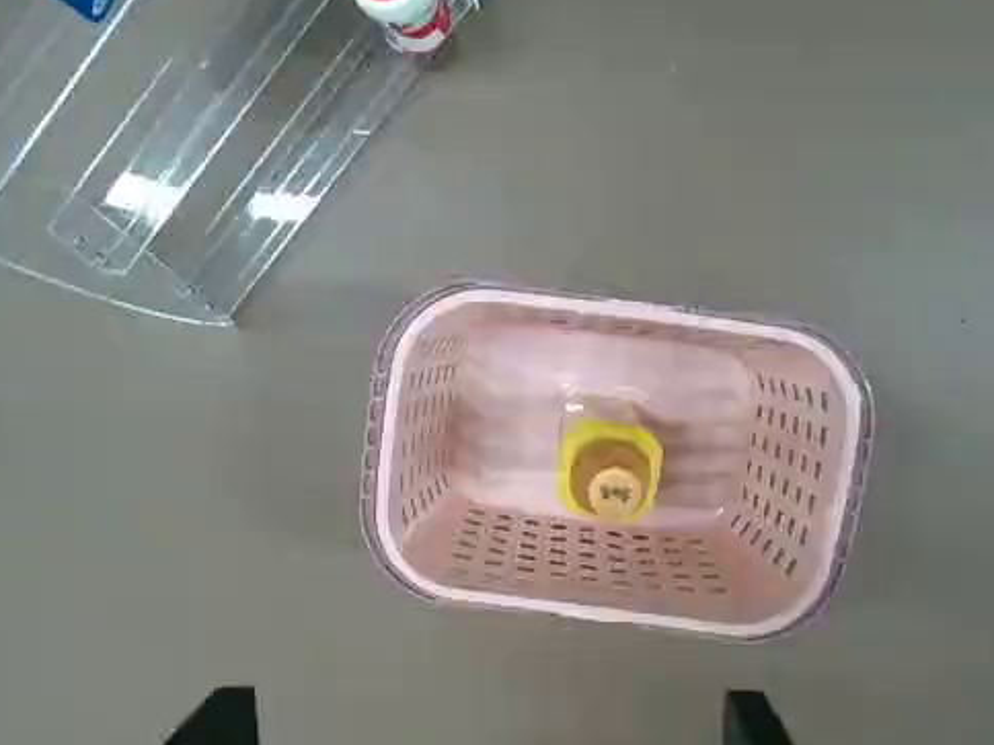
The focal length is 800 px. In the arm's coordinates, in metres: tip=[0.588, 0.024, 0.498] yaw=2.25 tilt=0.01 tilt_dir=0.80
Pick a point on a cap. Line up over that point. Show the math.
Cap: at (610, 479)
Spot straight below the gripper: (536, 423)
Gap right in the image: about 0.043 m
Gap up in the image: about -0.007 m
Image right, in the arm's axes = (cos(yaw), sin(yaw)) = (cos(2.25), sin(2.25)) = (-0.628, 0.778)
Image up, in the arm's axes = (-sin(yaw), cos(yaw)) = (-0.778, -0.628)
Move = gap right * image right + gap up * image up = 0.043 * (-0.628, 0.778) + (-0.007) * (-0.778, -0.628) = (-0.022, 0.038) m
Target = tip + move = (0.588, 0.024) + (-0.022, 0.038) = (0.566, 0.062) m
Distance to move = sqrt((-0.022)^2 + 0.038^2) = 0.044 m
Lined up already (within 0.02 m)? 0.044 >= 0.02, so no
